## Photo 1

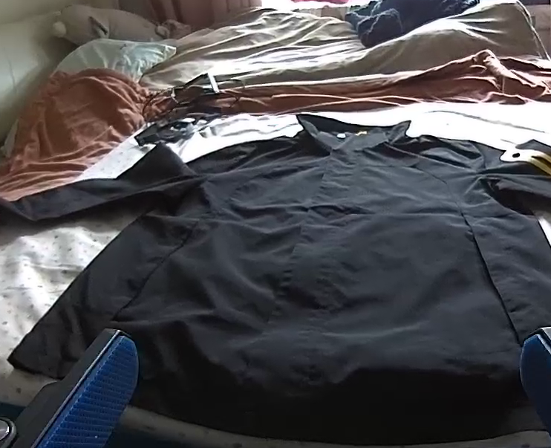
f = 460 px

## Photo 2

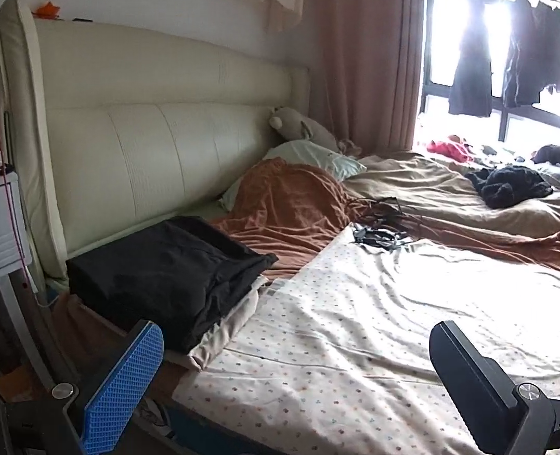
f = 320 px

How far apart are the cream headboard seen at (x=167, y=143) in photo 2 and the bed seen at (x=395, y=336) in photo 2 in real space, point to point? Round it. The actual distance between the cream headboard seen at (x=167, y=143) in photo 2 and the bed seen at (x=395, y=336) in photo 2 is close to 84 centimetres.
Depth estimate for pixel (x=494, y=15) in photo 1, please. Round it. The photo places pixel (x=494, y=15) in photo 1 at a depth of 127 centimetres.
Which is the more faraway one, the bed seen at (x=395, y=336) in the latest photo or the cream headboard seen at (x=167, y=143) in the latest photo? Measured from the camera, the farther of the bed seen at (x=395, y=336) in the latest photo and the cream headboard seen at (x=167, y=143) in the latest photo is the cream headboard.
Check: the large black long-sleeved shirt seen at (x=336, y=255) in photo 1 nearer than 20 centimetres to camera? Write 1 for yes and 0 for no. 0
